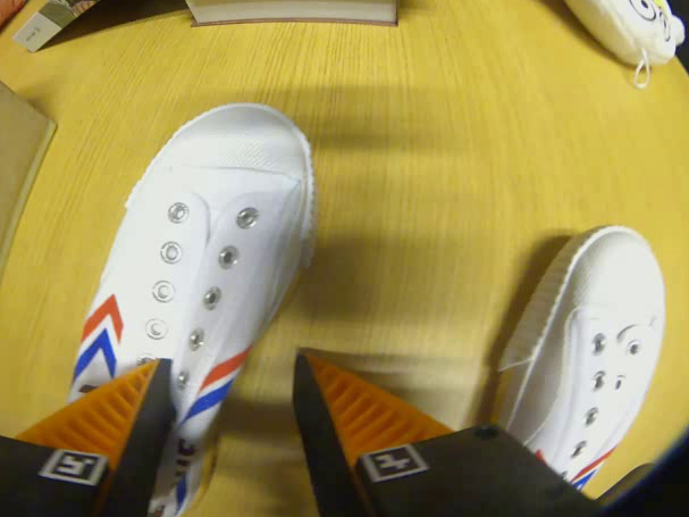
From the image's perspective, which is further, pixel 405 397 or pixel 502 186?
pixel 502 186

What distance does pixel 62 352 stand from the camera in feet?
0.582

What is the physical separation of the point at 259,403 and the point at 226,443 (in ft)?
0.106

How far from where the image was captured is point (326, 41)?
223 mm

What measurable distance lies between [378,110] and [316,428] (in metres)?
0.193

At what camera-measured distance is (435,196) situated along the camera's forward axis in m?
0.196

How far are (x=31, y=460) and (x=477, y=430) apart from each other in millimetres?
109

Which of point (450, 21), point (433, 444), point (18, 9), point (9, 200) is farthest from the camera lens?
point (18, 9)

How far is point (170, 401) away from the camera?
4.86 inches

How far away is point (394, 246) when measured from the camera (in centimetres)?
19.1

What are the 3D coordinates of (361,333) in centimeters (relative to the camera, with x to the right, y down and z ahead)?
(1.0, 4.2, 18.2)

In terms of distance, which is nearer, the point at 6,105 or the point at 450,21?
the point at 6,105

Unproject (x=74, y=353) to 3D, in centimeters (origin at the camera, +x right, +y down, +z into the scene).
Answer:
(-15.7, 7.4, 17.7)

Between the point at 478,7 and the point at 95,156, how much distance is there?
341mm

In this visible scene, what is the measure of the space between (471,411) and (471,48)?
0.261 m

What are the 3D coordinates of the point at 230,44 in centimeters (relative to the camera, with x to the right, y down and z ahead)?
(-7.5, -18.4, 22.7)

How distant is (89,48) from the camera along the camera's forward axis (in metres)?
0.239

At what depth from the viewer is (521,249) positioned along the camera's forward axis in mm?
189

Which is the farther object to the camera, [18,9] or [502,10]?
[18,9]

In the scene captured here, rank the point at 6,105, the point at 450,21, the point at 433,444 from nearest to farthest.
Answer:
1. the point at 433,444
2. the point at 6,105
3. the point at 450,21

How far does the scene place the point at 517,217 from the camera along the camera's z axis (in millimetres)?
192

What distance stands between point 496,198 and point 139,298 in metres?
0.189

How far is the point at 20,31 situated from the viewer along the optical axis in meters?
0.205
